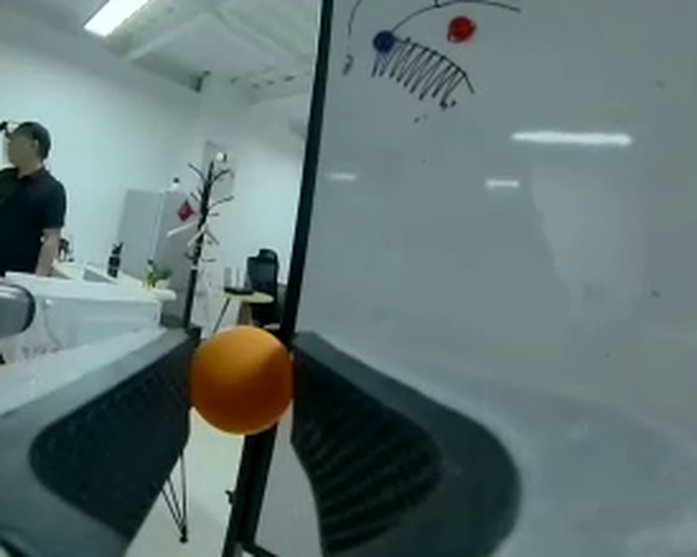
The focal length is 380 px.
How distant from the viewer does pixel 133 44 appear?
8.358 ft

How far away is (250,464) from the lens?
52.0 centimetres

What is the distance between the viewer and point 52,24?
6.822 ft

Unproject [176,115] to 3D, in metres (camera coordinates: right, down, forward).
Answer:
(-1.671, -1.552, 3.284)

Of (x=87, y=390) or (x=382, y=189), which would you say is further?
(x=382, y=189)

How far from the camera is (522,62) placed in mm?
391

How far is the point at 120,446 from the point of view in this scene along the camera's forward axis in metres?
0.074

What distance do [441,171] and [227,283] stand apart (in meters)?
3.474

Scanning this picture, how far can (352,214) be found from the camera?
47.6 centimetres

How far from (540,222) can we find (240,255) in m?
3.580

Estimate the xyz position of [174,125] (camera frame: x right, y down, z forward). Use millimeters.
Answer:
(-1691, -1443, 3294)

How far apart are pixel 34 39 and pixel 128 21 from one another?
33.70 inches

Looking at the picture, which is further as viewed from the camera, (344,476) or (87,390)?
(344,476)

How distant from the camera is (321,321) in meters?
0.492

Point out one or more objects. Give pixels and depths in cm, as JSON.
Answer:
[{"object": "small orange magnet", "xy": [245, 385], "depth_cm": 11.0}]

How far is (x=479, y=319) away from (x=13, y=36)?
3630mm

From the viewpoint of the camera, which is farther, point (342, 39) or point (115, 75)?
point (115, 75)

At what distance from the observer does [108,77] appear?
2.633 metres
